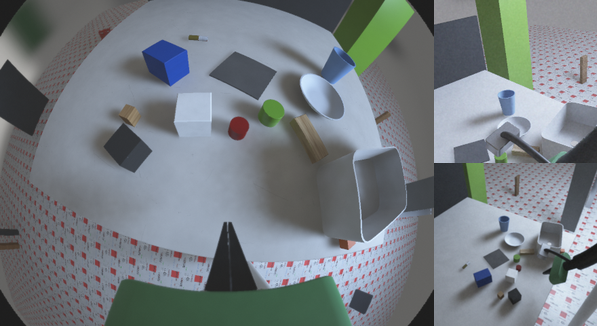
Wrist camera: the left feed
Q1. How should the jaws travel relative to themselves to get to the block @ (127,149), in inches? Roughly is fine.
A1. Move the gripper 5 inches to the left, 2 inches up and 2 inches forward.

Q2. Which is closer to the gripper's fingertips, the bin @ (371,190) or the cylinder @ (238,128)?
A2. The cylinder is nearest.

Q3. With depth held fixed, what translation aligns the gripper with the cube @ (193,114), in inches? Roughly is fine.
A3. 2 inches to the left and 4 inches up to line up with the cube @ (193,114).

Q4. How far past the fingertips, in the pointing direction, is the cube @ (193,114), in inches? Roughly is fine.
A4. 4 inches in the pointing direction.

